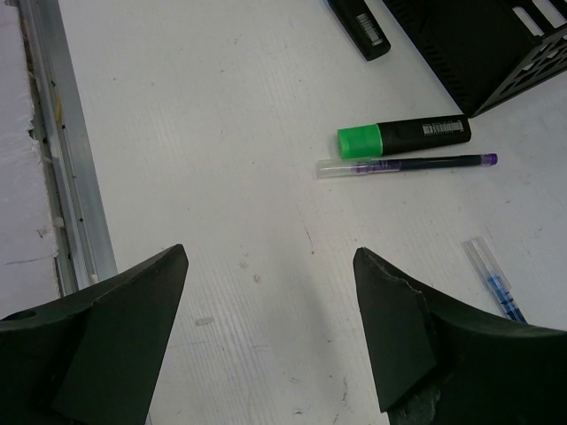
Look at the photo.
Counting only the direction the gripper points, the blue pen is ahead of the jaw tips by 5.3 cm.
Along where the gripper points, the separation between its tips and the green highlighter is 14.1 cm.
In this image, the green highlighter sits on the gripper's right.
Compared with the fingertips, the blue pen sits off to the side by 15.8 cm right.
